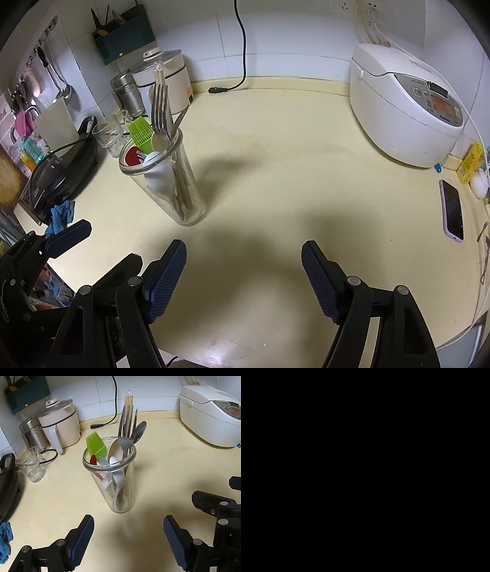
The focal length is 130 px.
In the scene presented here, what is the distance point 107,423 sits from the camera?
24.22 inches

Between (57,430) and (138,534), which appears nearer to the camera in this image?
(138,534)

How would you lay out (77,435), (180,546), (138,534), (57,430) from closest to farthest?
(180,546), (138,534), (57,430), (77,435)

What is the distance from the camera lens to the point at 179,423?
57.4 centimetres

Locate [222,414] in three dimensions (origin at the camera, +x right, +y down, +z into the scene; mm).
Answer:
(325, -202, 284)

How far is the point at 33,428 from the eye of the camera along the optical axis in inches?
18.16

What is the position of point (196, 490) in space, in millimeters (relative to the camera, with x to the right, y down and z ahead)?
(199, 40, 291)

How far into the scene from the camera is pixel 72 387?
475 mm

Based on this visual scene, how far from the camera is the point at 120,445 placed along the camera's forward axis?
0.19m

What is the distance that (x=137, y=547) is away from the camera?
8.71 inches

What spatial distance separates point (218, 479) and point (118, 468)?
1.064 feet

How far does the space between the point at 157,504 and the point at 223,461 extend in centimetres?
31.4

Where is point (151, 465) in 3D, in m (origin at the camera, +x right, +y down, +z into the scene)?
(0.094, -0.027, 0.380)

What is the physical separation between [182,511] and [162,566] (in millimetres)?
133

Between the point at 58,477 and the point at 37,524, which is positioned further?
the point at 58,477

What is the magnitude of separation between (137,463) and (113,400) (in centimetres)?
37.4

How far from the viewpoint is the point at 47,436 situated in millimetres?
469

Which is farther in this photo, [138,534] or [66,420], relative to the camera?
[66,420]

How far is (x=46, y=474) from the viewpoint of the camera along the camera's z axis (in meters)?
0.43

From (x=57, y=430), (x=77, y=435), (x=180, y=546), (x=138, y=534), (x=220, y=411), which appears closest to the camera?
(x=180, y=546)

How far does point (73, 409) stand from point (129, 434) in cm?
42.1

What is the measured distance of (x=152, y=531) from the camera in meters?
0.24

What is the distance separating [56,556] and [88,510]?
249 mm
